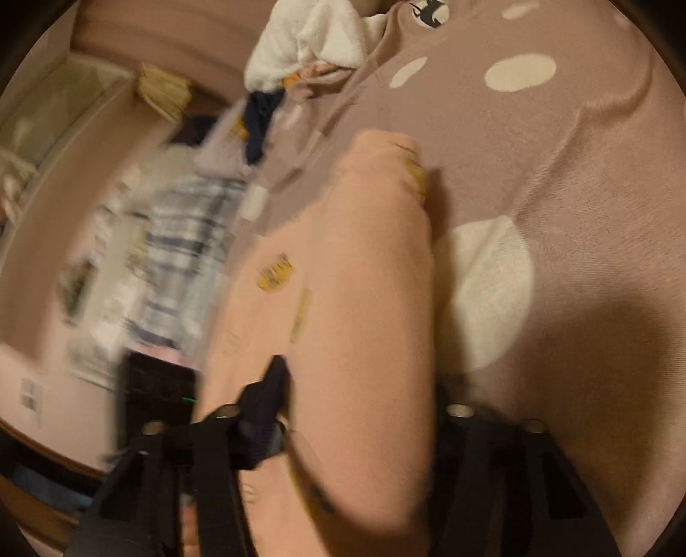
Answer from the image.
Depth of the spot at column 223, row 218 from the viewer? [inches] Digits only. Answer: 28.4
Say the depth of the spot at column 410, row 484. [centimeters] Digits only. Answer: 6.2
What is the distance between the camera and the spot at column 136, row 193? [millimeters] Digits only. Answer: 879
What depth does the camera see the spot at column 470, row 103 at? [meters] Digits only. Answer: 0.139
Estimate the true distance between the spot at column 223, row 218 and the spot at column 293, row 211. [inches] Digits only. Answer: 20.3
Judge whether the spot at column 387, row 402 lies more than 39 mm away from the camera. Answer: yes
